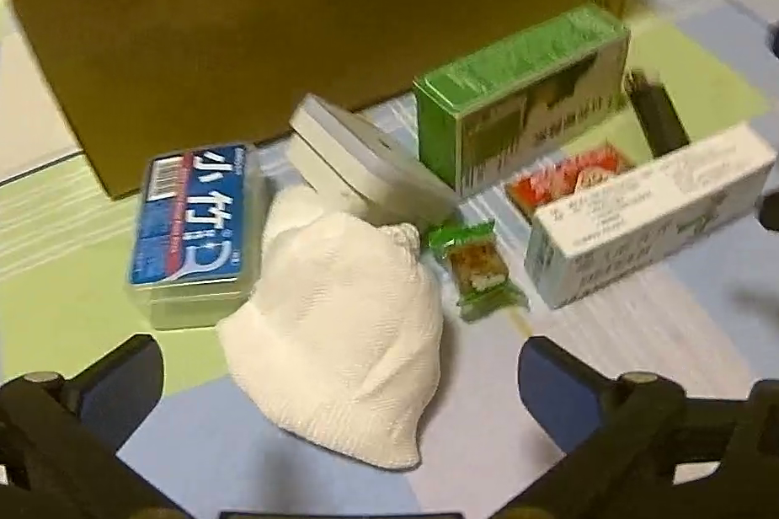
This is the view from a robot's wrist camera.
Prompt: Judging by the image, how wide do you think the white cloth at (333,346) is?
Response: Roughly 0.074 m

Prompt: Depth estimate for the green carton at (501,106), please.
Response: Roughly 0.266 m

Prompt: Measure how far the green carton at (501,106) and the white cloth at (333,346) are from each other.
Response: Roughly 0.127 m

